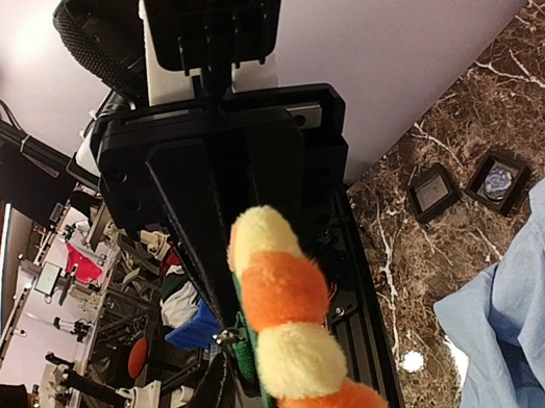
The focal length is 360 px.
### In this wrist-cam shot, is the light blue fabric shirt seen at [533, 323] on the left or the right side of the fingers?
Right

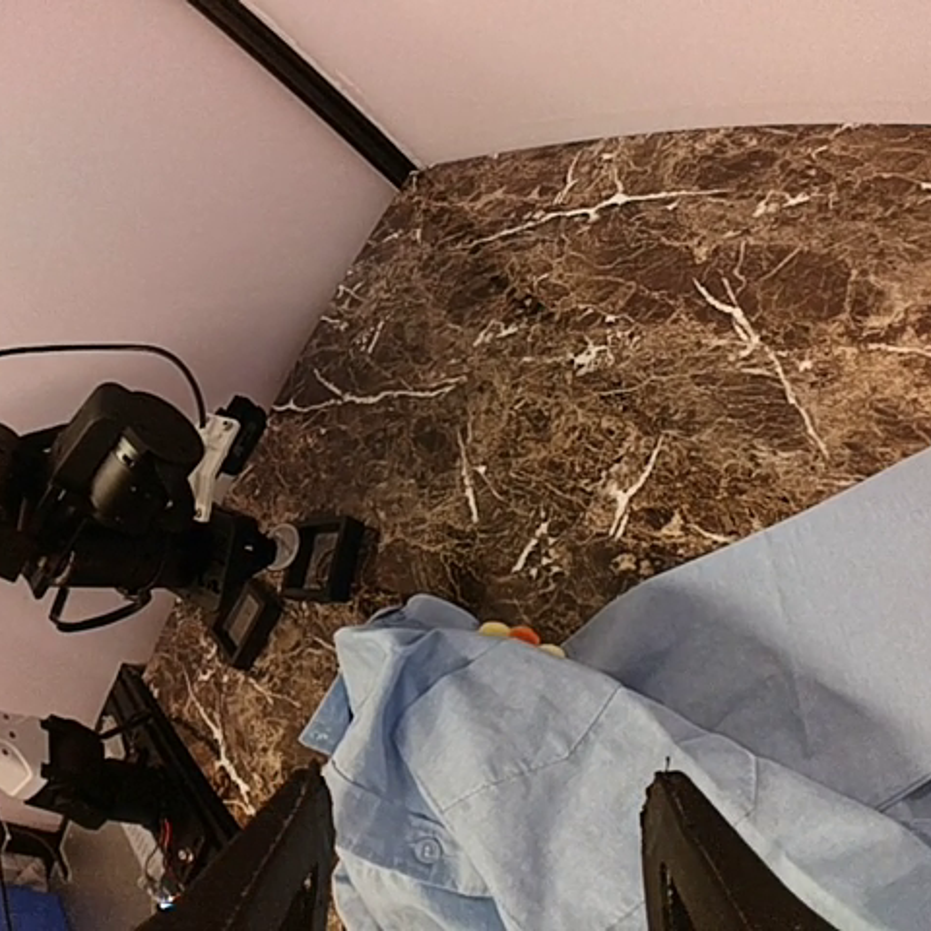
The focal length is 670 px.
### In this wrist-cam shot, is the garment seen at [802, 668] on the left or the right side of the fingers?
Right

